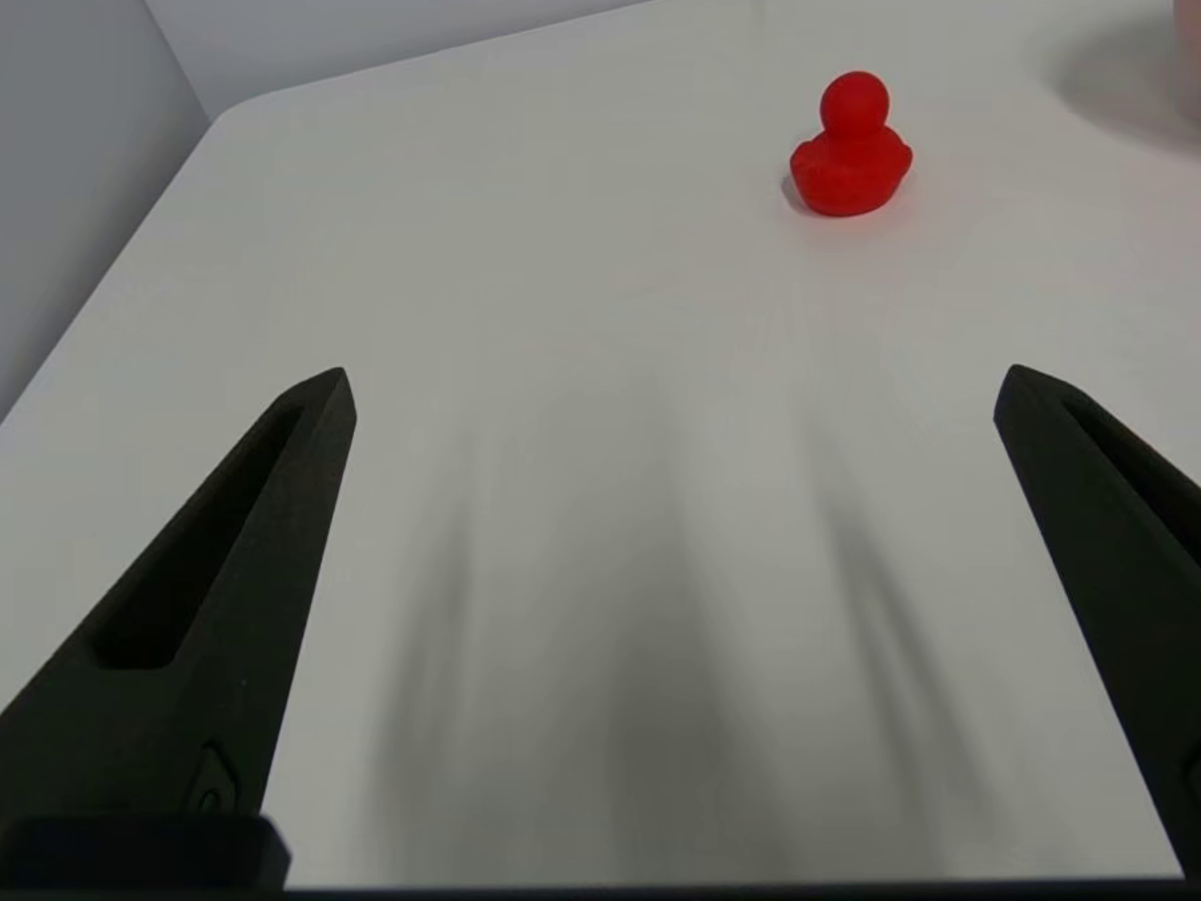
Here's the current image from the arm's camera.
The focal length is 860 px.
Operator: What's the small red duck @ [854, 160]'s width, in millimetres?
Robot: ~34 millimetres.
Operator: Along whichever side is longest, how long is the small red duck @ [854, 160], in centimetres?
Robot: ~4.8 centimetres.
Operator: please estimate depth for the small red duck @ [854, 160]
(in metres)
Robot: ~0.315 metres.
